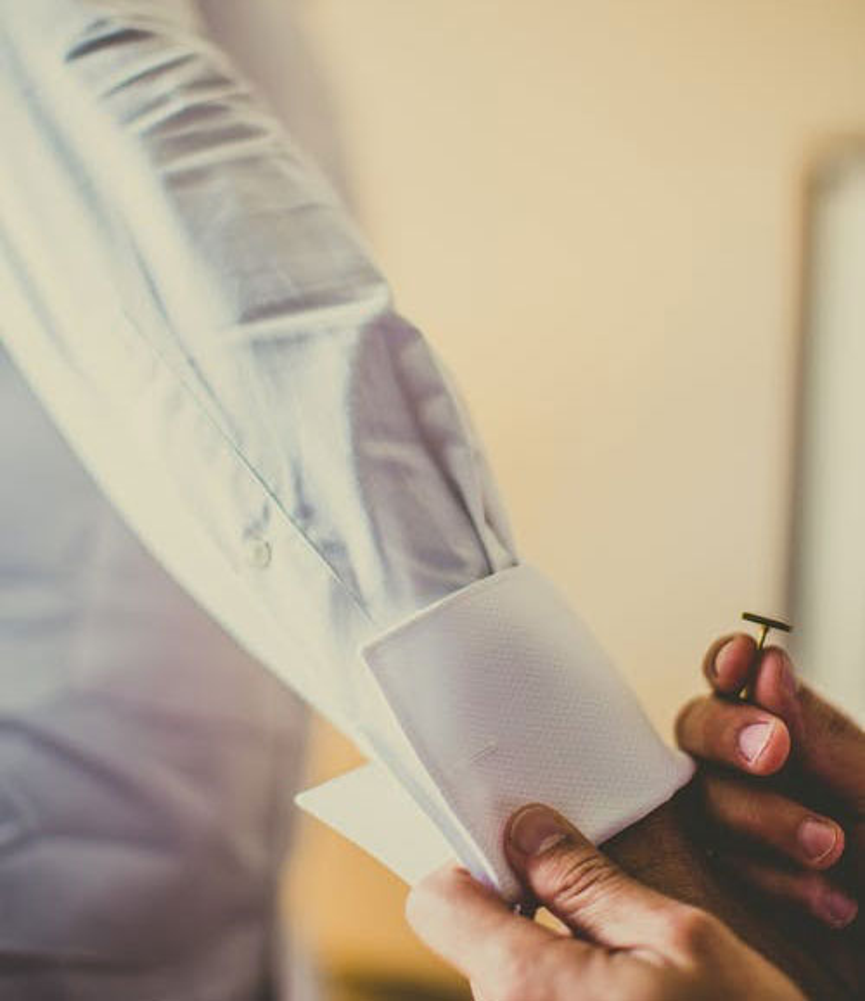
**From where this photo was taken, how far away is the folded shirt cuff? Use millimeters.**
390

**Please report the distance between the lens and pixel <824, 740>. Use millimeters.**
439

**Depth reading at pixel <97, 189>? Use millimeters.**
400

**Could you estimate how far pixel <59, 303> is from the camera? Use millimeters.**
408

**Give me the depth of pixel <89, 230>. Use millimeters.**
399

